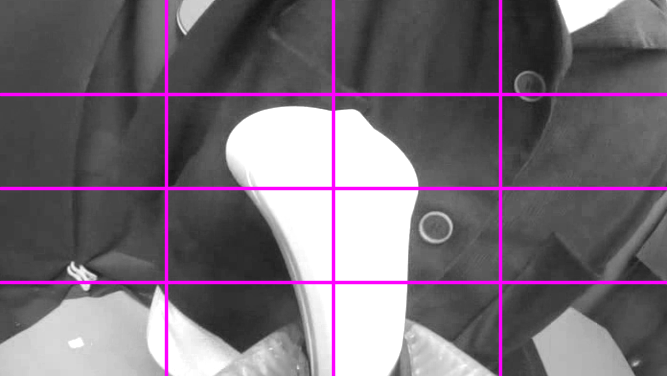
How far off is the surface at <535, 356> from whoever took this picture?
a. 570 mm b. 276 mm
b

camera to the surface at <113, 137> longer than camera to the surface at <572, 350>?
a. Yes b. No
a

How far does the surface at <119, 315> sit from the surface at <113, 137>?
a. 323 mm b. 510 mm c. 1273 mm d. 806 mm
d

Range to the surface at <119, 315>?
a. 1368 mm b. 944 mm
b

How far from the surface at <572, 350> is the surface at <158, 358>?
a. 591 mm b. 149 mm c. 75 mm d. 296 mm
a

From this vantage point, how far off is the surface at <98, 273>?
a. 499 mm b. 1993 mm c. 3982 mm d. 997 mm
d

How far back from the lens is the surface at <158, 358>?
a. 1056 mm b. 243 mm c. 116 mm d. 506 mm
b

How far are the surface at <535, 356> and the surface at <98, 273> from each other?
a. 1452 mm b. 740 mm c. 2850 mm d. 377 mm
a

